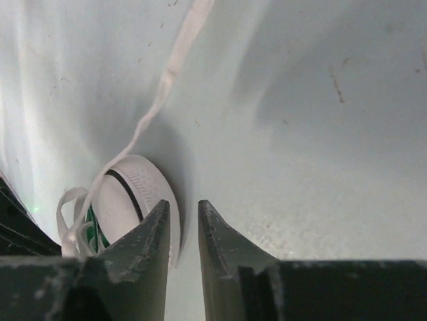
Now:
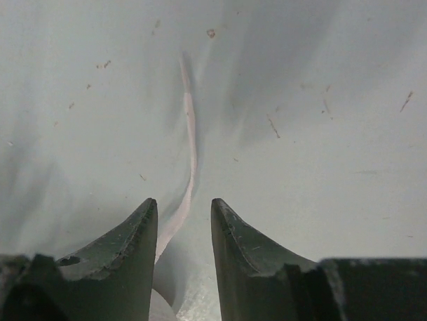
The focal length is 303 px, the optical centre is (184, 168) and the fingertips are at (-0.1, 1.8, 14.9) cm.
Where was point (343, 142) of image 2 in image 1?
out of view
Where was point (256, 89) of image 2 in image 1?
[320, 32]
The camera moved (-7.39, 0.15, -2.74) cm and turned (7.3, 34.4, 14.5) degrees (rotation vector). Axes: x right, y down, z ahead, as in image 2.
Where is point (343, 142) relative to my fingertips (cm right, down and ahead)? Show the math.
In image 1: out of view, so can't triangulate
Estimated depth: about 16.3 cm
Right of the camera = (x - centre x) * depth / focal length = (343 - 184) * 16.3 / 303 = 8.6 cm
Down from the camera = (y - centre y) * depth / focal length = (142 - 168) * 16.3 / 303 = -1.4 cm
Offset = (right, down, depth) - fingertips = (8.6, -1.4, 16.3) - (-0.1, 1.8, 14.9) = (8.7, -3.2, 1.4) cm
If I closed now, would that point be between the fingertips? no
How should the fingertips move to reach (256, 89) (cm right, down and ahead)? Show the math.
In image 1: (320, 32)
Lens distortion: small
Without the rotation = (320, 32) rotated by (-7.3, -34.4, -14.5) degrees = (99, 77)
Parallax in x = 99 - 256 = -157 px
Pixels from centre = 99 - 184 = -85 px
Depth = (focal length * move right - pixels from centre * move ahead) / parallax = (303 * (-7.39) - (-85) * (-2.74)) / (-157) = (-2239.17 - 232.9) / (-157) = -2472.07 / (-157) = 15.7 cm
Right of the camera = (x - centre x) * depth / focal length = (256 - 184) * 15.7 / 303 = 3.7 cm
Down from the camera = (y - centre y) * depth / focal length = (89 - 168) * 15.7 / 303 = -4.1 cm
Offset = (right, down, depth) - fingertips = (3.7, -4.1, 15.7) - (-0.1, 1.8, 14.9) = (3.8, -5.9, 0.8) cm
If I closed now, would that point be between the fingertips? no
